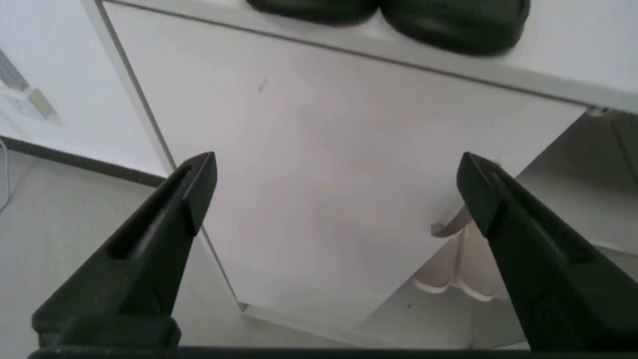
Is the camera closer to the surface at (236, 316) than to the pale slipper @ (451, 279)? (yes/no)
No.
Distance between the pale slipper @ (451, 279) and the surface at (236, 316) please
Looks like 19.8 inches.
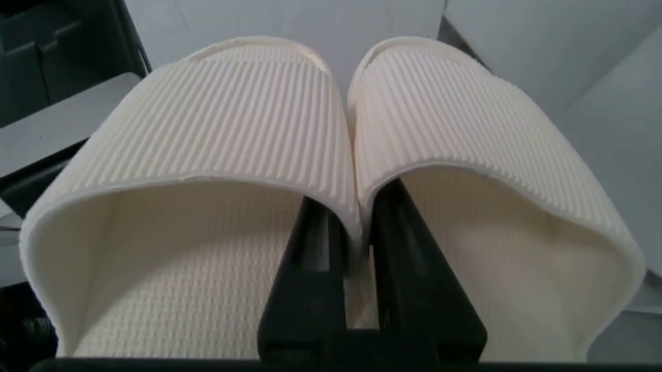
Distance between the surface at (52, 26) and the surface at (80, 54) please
Looks like 1.9 inches.
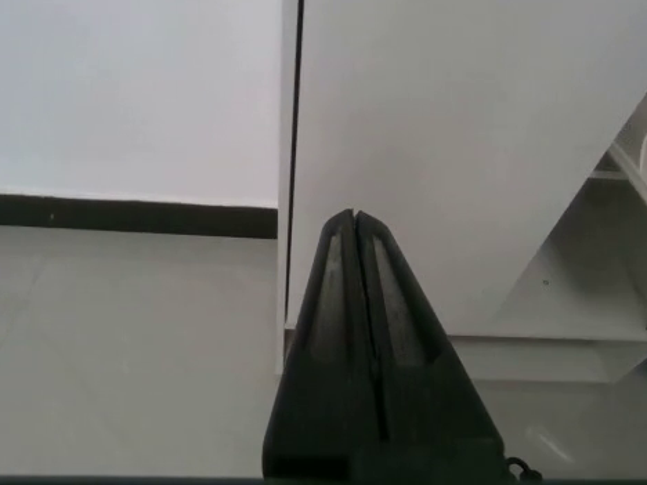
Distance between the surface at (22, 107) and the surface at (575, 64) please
Looks like 23.9 inches.
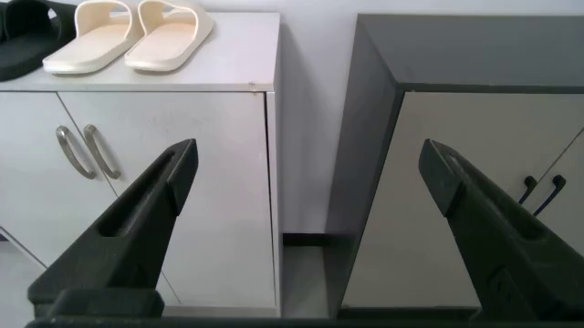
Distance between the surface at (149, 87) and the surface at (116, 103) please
Looks like 2.1 inches.
